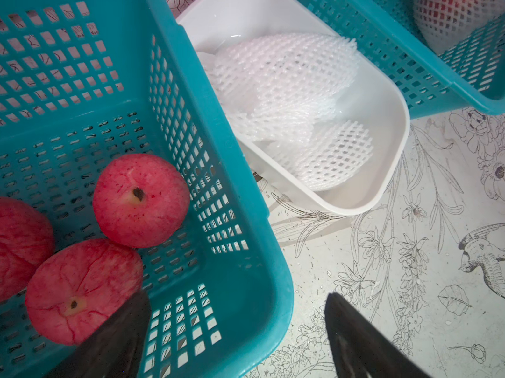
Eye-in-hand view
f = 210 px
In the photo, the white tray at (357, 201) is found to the right of the gripper.
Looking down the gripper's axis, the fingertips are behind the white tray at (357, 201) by 0.11 meters.
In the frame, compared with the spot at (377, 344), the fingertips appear higher.
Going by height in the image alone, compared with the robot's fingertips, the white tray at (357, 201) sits higher.
